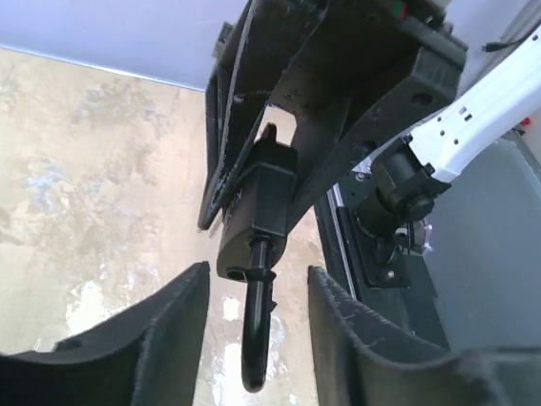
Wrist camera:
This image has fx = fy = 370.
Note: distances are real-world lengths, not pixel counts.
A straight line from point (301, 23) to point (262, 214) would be 2.8 in long.
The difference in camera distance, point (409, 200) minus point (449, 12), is -6.3 in.
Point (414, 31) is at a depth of 5.0 in.
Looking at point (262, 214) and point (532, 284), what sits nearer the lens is point (262, 214).
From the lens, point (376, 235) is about 20.6 in away.
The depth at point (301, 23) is 4.8 in.
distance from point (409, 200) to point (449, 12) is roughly 14.5 in
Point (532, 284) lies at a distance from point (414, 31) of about 25.0 in.
